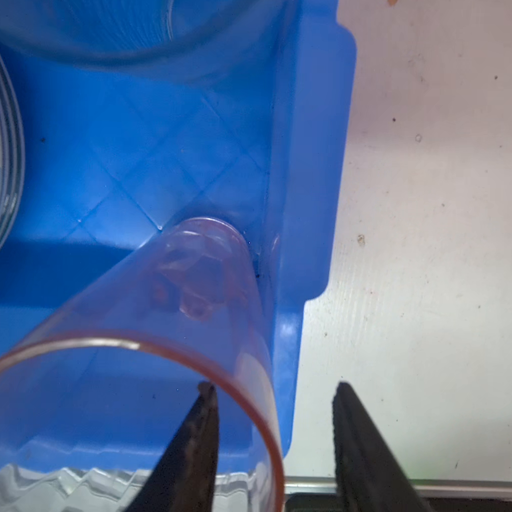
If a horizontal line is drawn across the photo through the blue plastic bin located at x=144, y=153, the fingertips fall below it.
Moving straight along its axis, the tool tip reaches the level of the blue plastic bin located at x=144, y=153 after 0.134 metres.
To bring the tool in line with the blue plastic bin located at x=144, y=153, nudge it left.
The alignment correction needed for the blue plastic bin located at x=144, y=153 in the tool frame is 0.077 metres to the left and 0.026 metres up.
